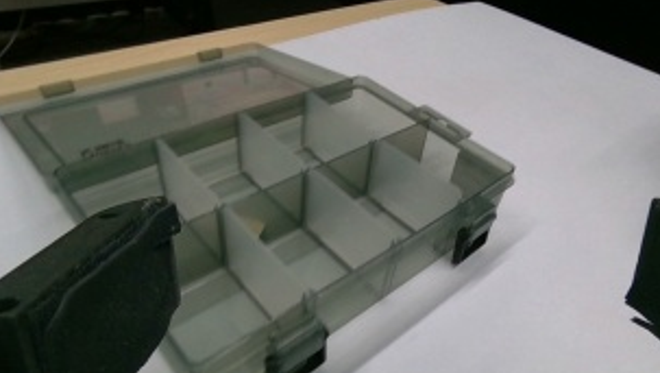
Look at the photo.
**Now find how far the spot at (1,149) is from the box @ (273,203).**
18.2 cm

**Depth estimate for the spot at (316,134), please.**
30.7 cm

